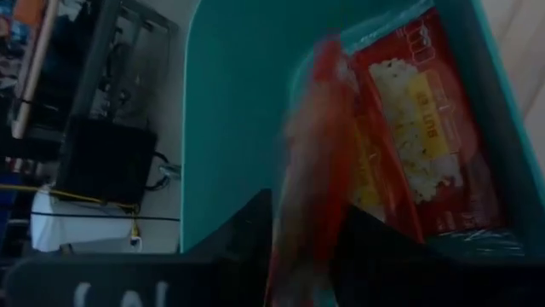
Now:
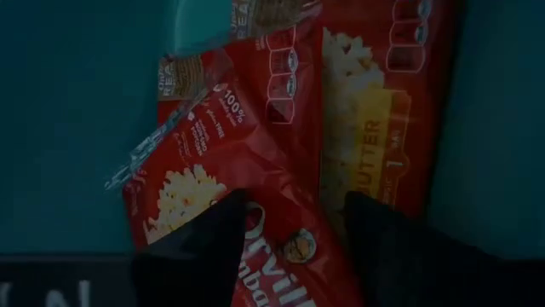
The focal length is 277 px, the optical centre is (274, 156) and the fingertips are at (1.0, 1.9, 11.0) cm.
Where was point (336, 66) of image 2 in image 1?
[385, 76]
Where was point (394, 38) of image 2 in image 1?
[413, 49]
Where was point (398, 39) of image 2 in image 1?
[415, 48]
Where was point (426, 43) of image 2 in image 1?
[432, 44]
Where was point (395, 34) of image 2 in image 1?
[413, 47]
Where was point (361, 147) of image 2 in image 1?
[420, 108]
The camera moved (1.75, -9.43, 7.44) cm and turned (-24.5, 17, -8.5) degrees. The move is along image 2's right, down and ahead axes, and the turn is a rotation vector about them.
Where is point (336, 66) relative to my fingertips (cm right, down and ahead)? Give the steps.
Match in image 1: (385, 76)
Lens distortion: small
With the camera's turn undone = (385, 76) rotated by (24.5, -17, 8.5) degrees = (333, -50)
Parallax in y = -50 − 66 = -116 px
Pixels from centre = -50 − 156 = -206 px
Depth = (focal length × move down − pixels from centre × move ahead) / parallax = (277 × (-9.43) − (-206) × 7.44) / (-116) = (-2612.11 − (-1532.64)) / (-116) = -1079.47 / (-116) = 9.3 cm
Right of the camera = (x − centre x) × depth / focal length = (336 − 274) × 9.3 / 277 = 2.1 cm
Down from the camera = (y − centre y) × depth / focal length = (66 − 156) × 9.3 / 277 = -3.0 cm
Offset = (right, down, depth) − fingertips = (2.1, -3.0, 9.3) − (1.0, 1.9, 11.0) = (1.1, -4.9, -1.7) cm
Between the fingers? no
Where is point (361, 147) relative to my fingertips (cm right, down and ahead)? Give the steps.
Match in image 1: (420, 108)
Lens distortion: small
With the camera's turn undone = (420, 108) rotated by (24.5, -17, 8.5) degrees = (355, 0)
Parallax in y = 0 − 147 = -147 px
Pixels from centre = 0 − 156 = -156 px
Depth = (focal length × move down − pixels from centre × move ahead) / parallax = (277 × (-9.43) − (-156) × 7.44) / (-147) = (-2612.11 − (-1160.64)) / (-147) = -1451.47 / (-147) = 9.9 cm
Right of the camera = (x − centre x) × depth / focal length = (361 − 274) × 9.9 / 277 = 3.1 cm
Down from the camera = (y − centre y) × depth / focal length = (147 − 156) × 9.9 / 277 = -0.3 cm
Offset = (right, down, depth) − fingertips = (3.1, -0.3, 9.9) − (1.0, 1.9, 11.0) = (2.1, -2.2, -1.1) cm
Between the fingers? no
